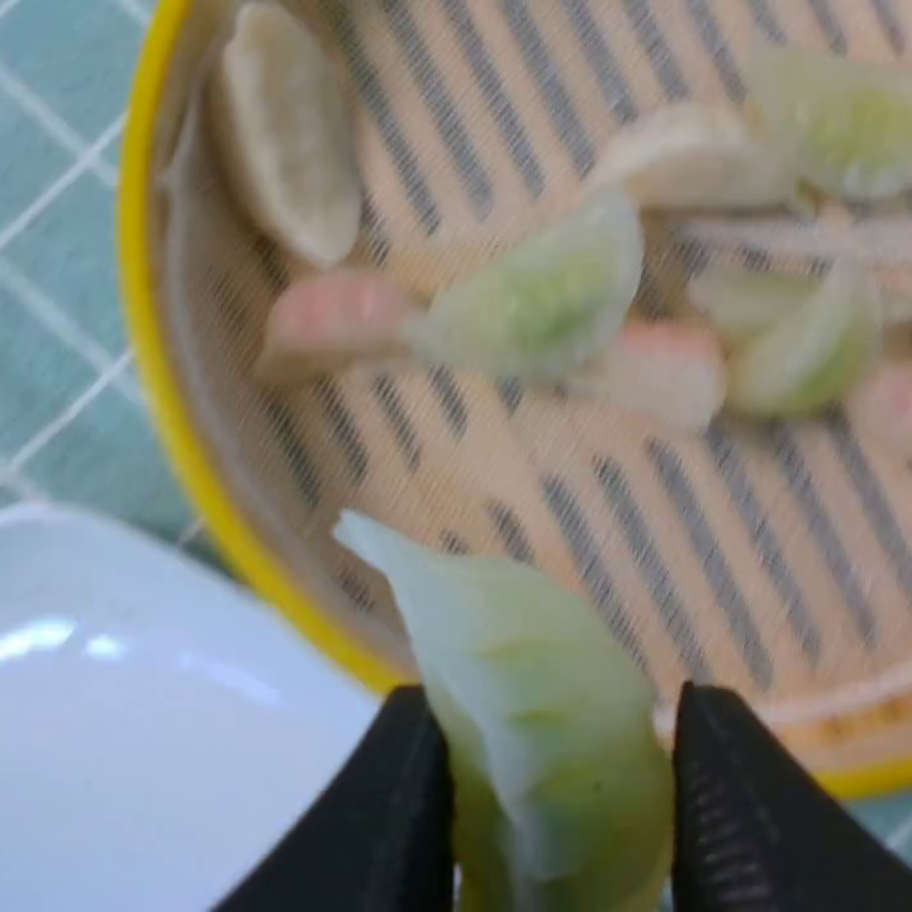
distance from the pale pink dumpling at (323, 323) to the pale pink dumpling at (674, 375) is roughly 8.3 cm
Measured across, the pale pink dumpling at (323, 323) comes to 2.3 cm.
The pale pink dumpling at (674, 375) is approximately 2.8 cm in width.
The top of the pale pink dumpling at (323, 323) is 4.1 cm above the table.
